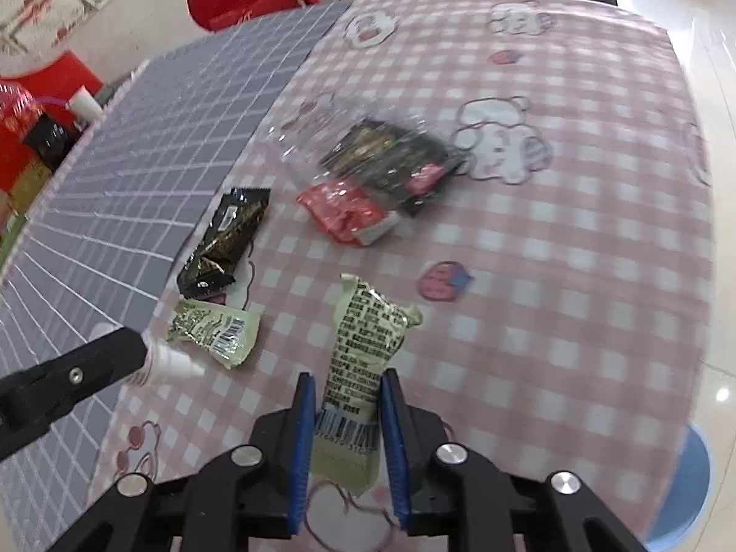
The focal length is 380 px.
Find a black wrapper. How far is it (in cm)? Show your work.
Position in the image: (225, 241)
Endpoints: (194, 299), (257, 187)
Span in the image = √((257 - 194)² + (299 - 187)²) = 129 px
True span ≈ 8.9 cm
Distance = focal length × true span / span in the image = 380 × 8.9 / 129 = 26.2 cm
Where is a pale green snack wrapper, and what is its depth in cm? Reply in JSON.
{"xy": [363, 362], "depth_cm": 12.5}
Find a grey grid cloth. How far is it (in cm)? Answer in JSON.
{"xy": [155, 173], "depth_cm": 37.4}
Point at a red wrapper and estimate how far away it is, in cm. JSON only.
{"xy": [348, 214], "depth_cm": 20.5}
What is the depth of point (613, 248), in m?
0.150
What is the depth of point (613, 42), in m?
0.198
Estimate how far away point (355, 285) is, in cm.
13.2
